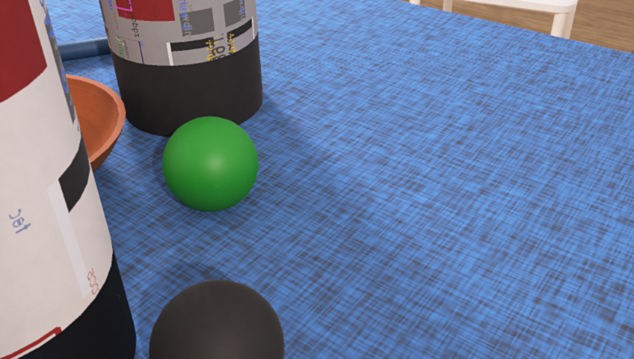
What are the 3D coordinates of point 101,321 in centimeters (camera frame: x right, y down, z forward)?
(-6.3, 4.1, 18.8)

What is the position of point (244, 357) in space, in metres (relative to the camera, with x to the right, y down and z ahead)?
(-0.020, 0.048, 0.175)

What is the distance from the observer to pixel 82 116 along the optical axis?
0.320 m

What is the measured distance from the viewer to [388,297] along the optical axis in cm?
23.4

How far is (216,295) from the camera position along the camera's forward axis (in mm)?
182

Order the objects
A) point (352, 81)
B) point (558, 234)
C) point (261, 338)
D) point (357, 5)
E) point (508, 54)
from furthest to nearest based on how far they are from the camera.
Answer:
1. point (357, 5)
2. point (508, 54)
3. point (352, 81)
4. point (558, 234)
5. point (261, 338)

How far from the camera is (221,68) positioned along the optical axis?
1.020 feet

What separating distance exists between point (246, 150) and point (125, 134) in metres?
0.098

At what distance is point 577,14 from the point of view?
8.884 ft

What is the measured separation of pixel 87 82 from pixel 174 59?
53 mm

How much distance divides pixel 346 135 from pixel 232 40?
0.238 ft

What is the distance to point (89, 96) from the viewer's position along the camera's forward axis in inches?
12.61

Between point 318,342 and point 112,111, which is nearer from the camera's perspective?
point 318,342

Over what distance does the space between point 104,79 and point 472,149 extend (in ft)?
0.708

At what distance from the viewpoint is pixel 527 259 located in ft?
0.816

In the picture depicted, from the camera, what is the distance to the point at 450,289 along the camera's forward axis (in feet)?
0.778

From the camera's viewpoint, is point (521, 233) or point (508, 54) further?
point (508, 54)

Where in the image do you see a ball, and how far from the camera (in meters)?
(210, 164), 0.251 meters
